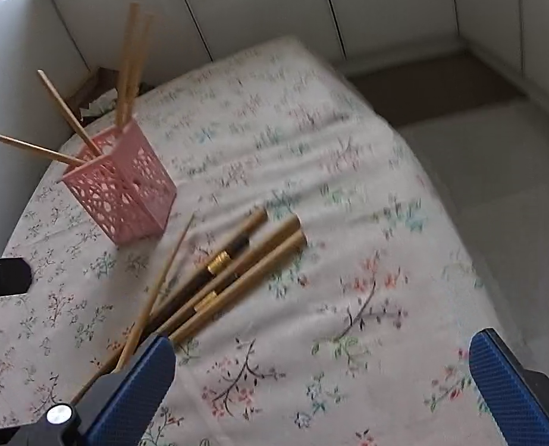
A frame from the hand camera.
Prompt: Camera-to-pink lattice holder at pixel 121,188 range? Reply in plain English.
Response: Close to 316 mm.

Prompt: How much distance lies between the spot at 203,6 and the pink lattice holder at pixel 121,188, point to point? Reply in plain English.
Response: 866 mm

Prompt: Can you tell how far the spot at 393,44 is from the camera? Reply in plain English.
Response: 1035 mm, roughly.

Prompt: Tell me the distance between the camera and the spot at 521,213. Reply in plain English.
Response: Somewhere near 557 mm.

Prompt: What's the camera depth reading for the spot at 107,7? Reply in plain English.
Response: About 900 mm.

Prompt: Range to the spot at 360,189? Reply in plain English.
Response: That's 287 mm.

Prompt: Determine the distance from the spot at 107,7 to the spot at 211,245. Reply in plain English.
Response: They're about 1016 mm apart.

